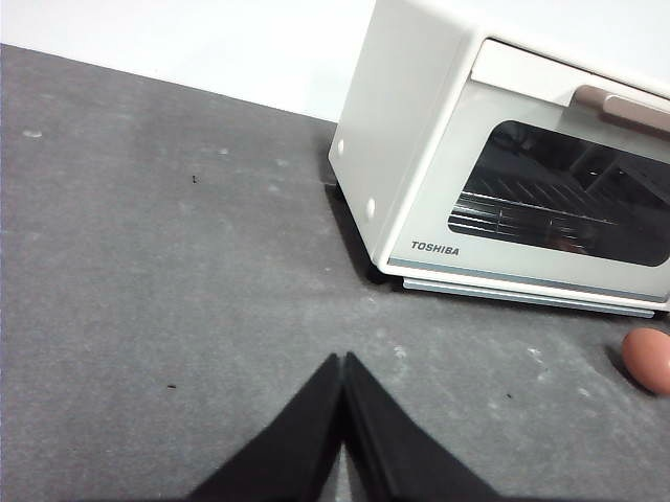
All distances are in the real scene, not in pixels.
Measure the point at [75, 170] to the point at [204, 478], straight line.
~30.2 centimetres
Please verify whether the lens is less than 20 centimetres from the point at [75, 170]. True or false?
false
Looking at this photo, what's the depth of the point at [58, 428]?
Estimated at 21.9 centimetres.
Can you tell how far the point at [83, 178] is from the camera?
It's roughly 40.0 centimetres from the lens.
